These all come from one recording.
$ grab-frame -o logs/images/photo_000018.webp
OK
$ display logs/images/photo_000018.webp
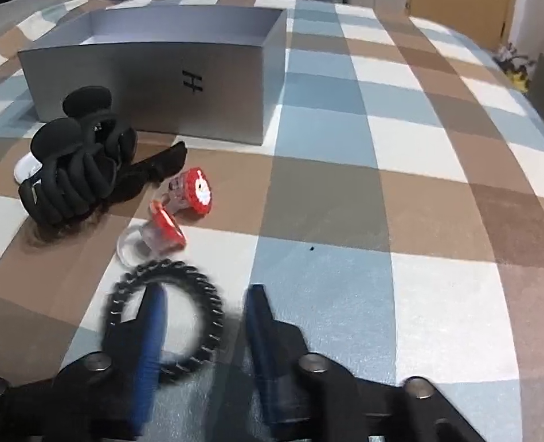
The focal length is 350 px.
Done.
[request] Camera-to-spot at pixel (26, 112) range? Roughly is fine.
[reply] 24 centimeters
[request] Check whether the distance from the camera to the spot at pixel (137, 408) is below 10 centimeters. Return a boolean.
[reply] True
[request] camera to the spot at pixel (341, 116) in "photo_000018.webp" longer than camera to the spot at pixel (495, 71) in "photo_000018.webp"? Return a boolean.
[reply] False
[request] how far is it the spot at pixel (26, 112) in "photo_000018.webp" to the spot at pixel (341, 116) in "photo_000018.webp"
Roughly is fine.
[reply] 26 centimeters
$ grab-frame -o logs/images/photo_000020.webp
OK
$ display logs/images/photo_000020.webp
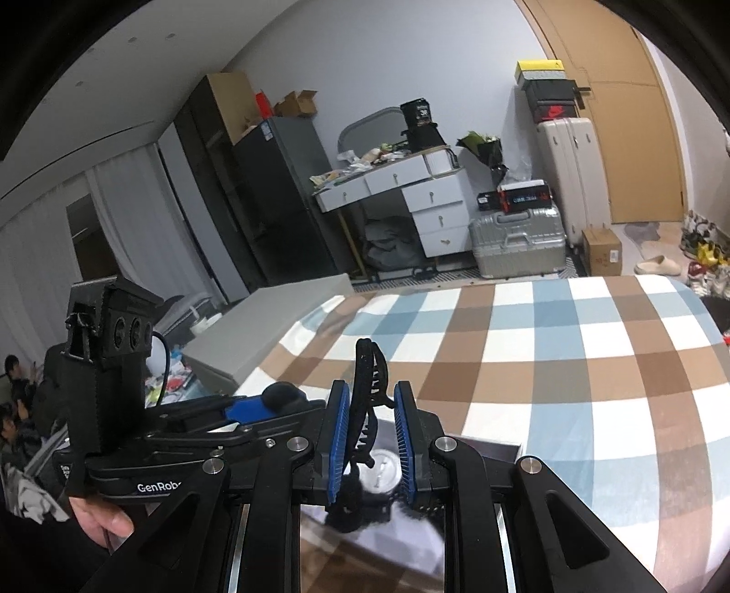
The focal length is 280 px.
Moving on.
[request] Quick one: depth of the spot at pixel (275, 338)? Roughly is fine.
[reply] 50 centimeters
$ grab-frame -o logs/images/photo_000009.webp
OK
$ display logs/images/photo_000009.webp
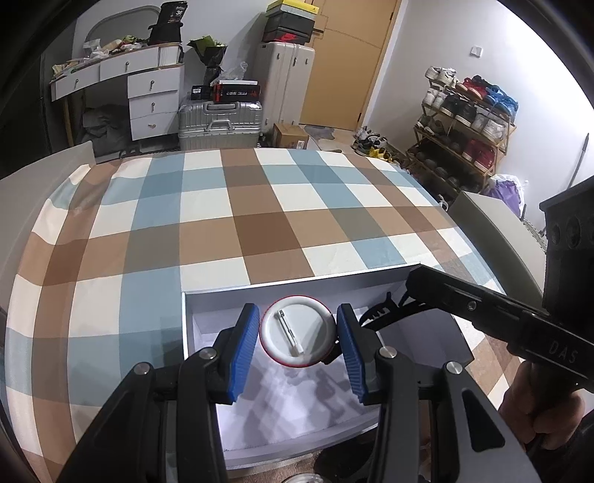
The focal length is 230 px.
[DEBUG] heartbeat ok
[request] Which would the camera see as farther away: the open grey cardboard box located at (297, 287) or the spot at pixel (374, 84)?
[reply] The spot at pixel (374, 84)
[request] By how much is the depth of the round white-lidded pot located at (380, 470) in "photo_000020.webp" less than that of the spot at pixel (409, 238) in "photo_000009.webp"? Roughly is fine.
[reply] 9 centimeters
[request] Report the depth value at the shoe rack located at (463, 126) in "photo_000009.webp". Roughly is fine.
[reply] 103 centimeters
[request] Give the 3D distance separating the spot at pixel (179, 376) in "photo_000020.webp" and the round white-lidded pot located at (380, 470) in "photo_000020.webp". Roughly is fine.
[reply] 96 centimeters
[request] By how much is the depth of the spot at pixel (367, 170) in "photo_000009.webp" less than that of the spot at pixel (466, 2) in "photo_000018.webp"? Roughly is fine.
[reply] 124 centimeters
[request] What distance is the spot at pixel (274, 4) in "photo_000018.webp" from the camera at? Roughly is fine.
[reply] 48 centimeters
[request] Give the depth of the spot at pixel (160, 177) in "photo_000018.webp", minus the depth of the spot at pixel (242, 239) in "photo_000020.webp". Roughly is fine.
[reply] -224 centimeters
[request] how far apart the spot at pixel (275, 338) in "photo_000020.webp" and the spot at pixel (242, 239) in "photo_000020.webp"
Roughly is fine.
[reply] 233 centimeters
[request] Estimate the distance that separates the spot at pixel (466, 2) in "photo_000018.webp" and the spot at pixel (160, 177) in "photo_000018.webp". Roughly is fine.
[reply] 241 centimeters
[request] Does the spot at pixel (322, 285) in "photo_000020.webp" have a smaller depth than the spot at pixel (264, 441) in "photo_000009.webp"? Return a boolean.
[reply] False
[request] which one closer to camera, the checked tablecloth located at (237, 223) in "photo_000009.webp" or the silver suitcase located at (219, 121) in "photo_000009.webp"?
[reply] The checked tablecloth
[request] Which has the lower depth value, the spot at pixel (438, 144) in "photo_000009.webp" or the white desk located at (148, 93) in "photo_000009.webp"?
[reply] The white desk located at (148, 93) in "photo_000009.webp"
